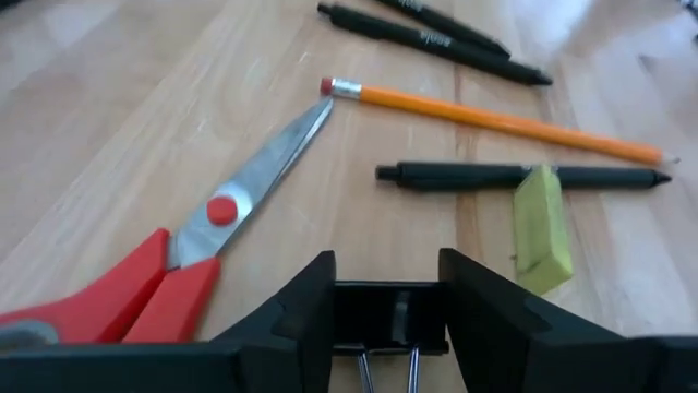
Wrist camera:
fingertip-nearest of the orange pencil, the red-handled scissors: the red-handled scissors
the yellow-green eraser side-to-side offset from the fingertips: 58 mm right
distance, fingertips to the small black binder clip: 18 mm
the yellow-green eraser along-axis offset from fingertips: 20 mm
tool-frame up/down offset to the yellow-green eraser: 4 mm up
